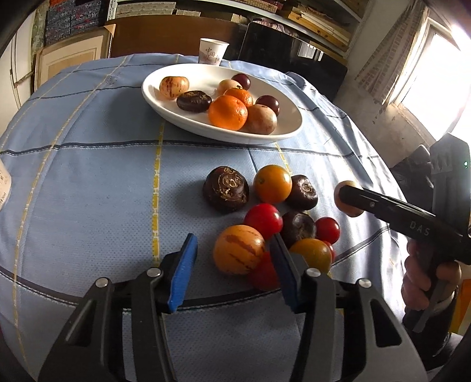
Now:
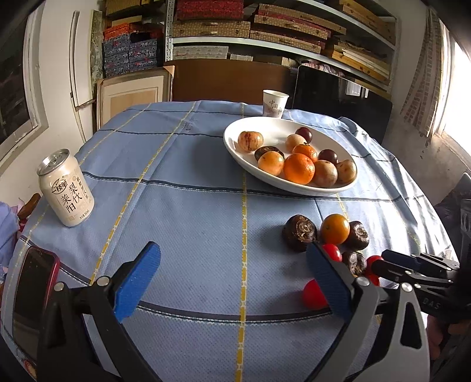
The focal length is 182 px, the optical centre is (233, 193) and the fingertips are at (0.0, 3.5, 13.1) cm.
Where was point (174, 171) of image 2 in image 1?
[86, 130]
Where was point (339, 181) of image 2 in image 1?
[279, 129]
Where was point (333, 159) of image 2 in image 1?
[273, 107]
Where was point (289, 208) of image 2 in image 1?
[214, 159]
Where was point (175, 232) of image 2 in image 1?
[79, 201]
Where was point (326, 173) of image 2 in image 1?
[262, 118]
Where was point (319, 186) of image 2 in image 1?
[253, 132]
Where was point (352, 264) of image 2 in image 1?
[297, 229]
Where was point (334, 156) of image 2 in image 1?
[276, 103]
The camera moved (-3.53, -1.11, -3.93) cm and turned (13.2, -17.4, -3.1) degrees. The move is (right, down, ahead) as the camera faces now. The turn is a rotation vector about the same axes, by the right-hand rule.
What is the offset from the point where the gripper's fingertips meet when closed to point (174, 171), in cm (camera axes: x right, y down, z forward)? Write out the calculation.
Same point in image 1: (86, 130)
Lens distortion: too large to triangulate
Depth by eye ≈ 27.3 cm
Right of the camera ≈ -9.2 cm
Down from the camera ≈ -3.5 cm
From the fingertips = (right, down, depth) − fingertips = (-9.2, -3.5, 27.3) − (0.0, 3.5, 13.1) = (-9.2, -7.0, 14.2) cm
Between the fingers? no
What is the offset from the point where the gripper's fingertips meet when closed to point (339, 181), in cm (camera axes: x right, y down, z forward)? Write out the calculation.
Same point in image 1: (279, 129)
Lens distortion: too large to triangulate
Depth by eye ≈ 26.2 cm
Right of the camera ≈ 17.6 cm
Down from the camera ≈ -2.0 cm
From the fingertips = (right, down, depth) − fingertips = (17.6, -2.0, 26.2) − (0.0, 3.5, 13.1) = (17.6, -5.5, 13.1) cm
Between the fingers? no
